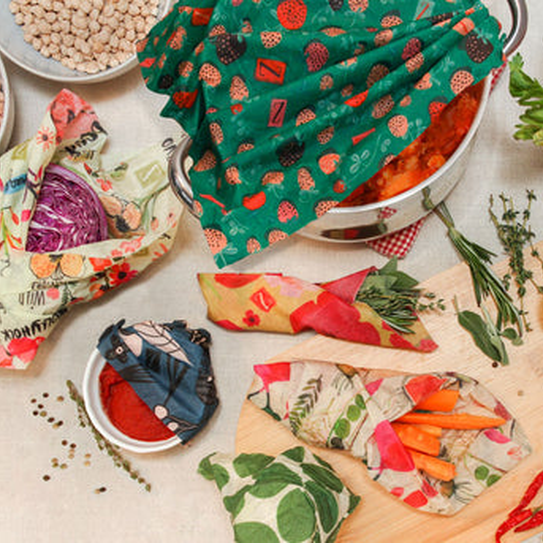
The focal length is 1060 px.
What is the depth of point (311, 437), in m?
0.987
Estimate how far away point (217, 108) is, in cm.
84.8
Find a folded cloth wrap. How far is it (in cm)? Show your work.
Pixel: (374, 437)
Edges: (254, 380), (513, 466)
Size in pixels = √((513 − 254)² + (466 − 380)²) = 273 px
Real size ≈ 25.3 cm
Depth = focal length × real size / size in pixels = 1060 × 25.3 / 273 = 98.2 cm
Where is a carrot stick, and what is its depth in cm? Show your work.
Pixel: (451, 420)
Edges: (398, 418), (505, 421)
Size in pixels = √((505 − 398)² + (421 − 418)²) = 107 px
Real size ≈ 9.9 cm
Depth = focal length × real size / size in pixels = 1060 × 9.9 / 107 = 98.1 cm
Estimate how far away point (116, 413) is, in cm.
100.4
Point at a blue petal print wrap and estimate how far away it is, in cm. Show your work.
Pixel: (165, 371)
Edges: (119, 322), (209, 417)
Size in pixels = √((209 − 119)² + (417 − 322)²) = 131 px
Real size ≈ 12.3 cm
Depth = focal length × real size / size in pixels = 1060 × 12.3 / 131 = 99.5 cm
